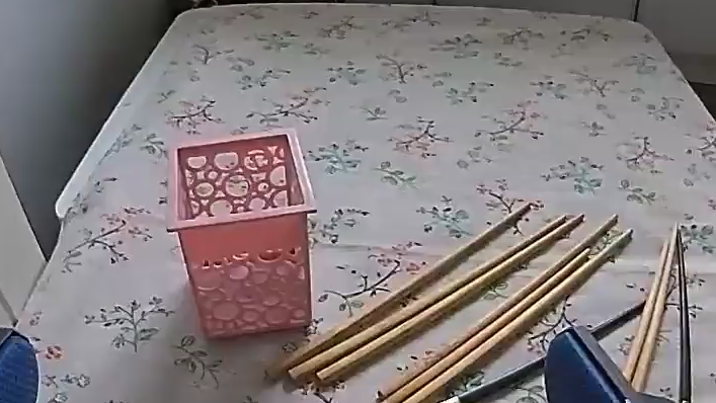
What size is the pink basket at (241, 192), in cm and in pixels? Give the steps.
Real size ≈ 12.0 cm
Edges: (232, 136), (256, 332)
Size in pixels = √((256 - 232)² + (332 - 136)²) = 197 px
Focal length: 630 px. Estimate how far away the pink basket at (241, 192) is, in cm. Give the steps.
Depth = focal length · real size / size in pixels = 630 · 12.0 / 197 = 38.4 cm
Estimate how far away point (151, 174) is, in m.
0.502
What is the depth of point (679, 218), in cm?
42.7
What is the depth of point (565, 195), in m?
0.461
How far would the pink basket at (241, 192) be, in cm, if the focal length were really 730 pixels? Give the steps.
Depth = focal length · real size / size in pixels = 730 · 12.0 / 197 = 44.5 cm
